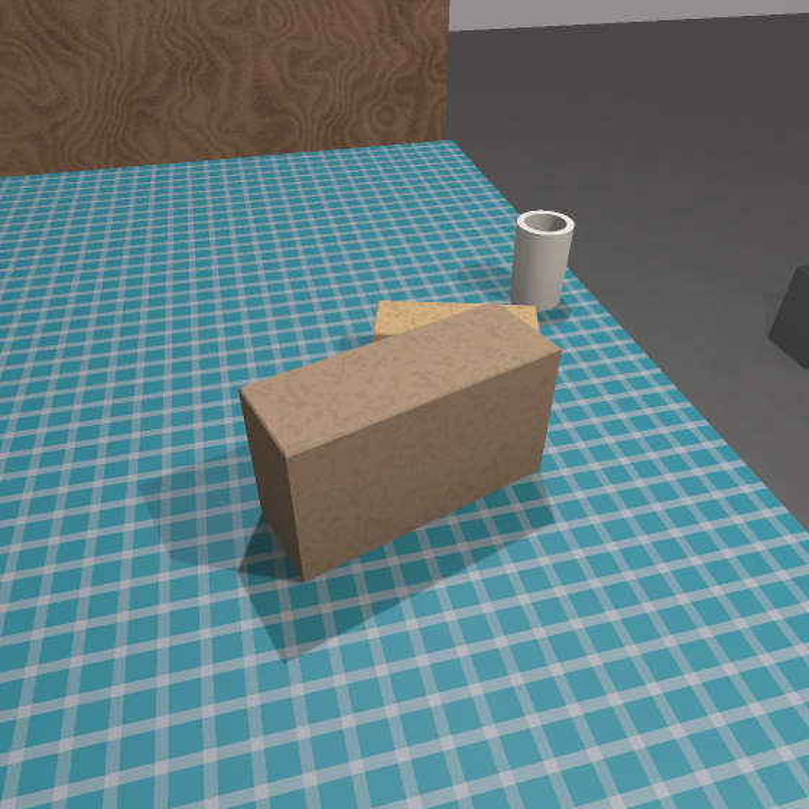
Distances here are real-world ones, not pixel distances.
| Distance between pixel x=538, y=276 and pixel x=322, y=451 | 23.2 cm |
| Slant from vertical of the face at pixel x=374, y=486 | 0° |
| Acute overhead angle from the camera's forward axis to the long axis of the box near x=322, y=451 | 58° |
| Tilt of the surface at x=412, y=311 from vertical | 90° |
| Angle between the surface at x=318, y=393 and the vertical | 90° |
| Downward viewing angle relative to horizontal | 40° |
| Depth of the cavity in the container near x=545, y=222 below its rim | 4.9 cm |
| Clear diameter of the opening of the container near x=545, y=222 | 2.6 cm |
